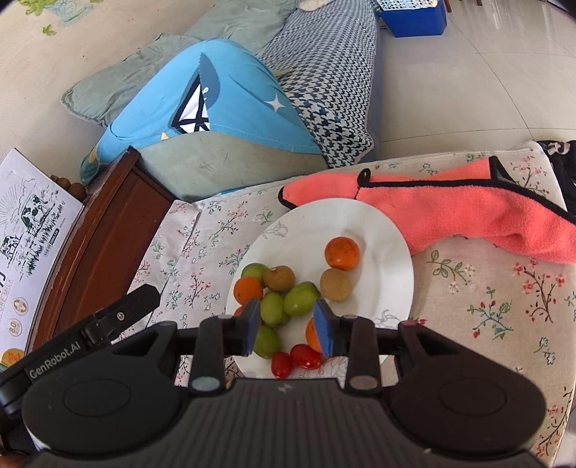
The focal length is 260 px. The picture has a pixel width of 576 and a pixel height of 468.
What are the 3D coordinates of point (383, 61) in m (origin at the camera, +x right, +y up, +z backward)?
(0.513, 0.927, -1.074)

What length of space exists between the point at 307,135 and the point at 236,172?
13.7cm

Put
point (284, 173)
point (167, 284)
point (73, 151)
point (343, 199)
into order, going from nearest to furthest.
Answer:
point (343, 199), point (284, 173), point (167, 284), point (73, 151)

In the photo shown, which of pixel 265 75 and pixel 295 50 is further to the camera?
pixel 295 50

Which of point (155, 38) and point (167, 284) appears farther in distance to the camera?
point (155, 38)

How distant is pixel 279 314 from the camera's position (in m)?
0.24

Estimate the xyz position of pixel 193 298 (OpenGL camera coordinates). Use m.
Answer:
(-0.127, -0.080, -0.360)

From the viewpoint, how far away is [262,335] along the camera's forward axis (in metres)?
0.23

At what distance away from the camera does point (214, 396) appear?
0.172ft

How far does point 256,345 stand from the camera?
23.3cm

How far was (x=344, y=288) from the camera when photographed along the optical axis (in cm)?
22.1

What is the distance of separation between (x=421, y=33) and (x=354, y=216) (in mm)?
1563

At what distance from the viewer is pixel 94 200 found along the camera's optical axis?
1.197 feet

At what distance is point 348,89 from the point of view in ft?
1.77

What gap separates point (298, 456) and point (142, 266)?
46.6 cm

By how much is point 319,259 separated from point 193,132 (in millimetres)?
266

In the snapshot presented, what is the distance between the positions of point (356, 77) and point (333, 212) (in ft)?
1.75

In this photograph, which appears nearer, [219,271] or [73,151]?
[219,271]

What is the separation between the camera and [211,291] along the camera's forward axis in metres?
0.35

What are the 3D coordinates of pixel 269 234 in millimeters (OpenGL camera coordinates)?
(-17, 9, -318)

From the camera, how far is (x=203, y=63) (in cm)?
25.9

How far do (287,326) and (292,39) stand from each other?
3.137ft

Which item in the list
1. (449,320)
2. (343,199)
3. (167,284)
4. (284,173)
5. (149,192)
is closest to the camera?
(449,320)
